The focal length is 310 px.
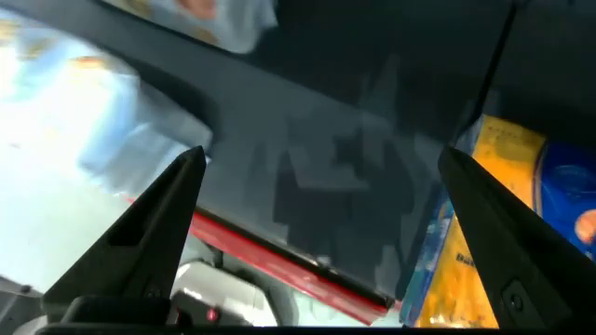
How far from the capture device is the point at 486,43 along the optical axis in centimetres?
27.1

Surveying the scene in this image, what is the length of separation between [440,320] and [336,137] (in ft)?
0.499

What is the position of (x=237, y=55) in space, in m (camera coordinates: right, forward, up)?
(-0.056, 0.293, 0.108)

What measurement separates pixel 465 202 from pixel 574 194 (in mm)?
137

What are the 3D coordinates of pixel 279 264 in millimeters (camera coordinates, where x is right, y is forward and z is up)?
(-13, 248, -79)

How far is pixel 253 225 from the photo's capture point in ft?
0.820

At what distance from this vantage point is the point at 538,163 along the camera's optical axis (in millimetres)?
193

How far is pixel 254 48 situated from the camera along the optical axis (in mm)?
294

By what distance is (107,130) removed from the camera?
0.536 ft

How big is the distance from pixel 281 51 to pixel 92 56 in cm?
15.9

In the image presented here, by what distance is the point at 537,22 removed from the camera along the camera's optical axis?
0.891 feet

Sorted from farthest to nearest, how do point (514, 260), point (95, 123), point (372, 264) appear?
point (372, 264), point (95, 123), point (514, 260)

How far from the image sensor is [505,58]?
0.875 feet

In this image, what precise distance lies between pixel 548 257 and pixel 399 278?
0.553ft

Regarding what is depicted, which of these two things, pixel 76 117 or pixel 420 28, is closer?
pixel 76 117

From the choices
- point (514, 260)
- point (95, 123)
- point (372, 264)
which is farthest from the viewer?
point (372, 264)

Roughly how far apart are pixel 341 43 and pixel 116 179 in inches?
8.68

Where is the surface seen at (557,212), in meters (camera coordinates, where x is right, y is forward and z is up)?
(0.157, 0.183, -0.027)

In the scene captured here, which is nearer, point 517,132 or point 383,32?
point 517,132

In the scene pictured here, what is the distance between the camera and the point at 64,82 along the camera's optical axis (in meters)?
0.173

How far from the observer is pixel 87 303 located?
0.060 meters

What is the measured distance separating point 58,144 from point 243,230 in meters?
0.138

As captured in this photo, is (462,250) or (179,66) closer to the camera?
(462,250)
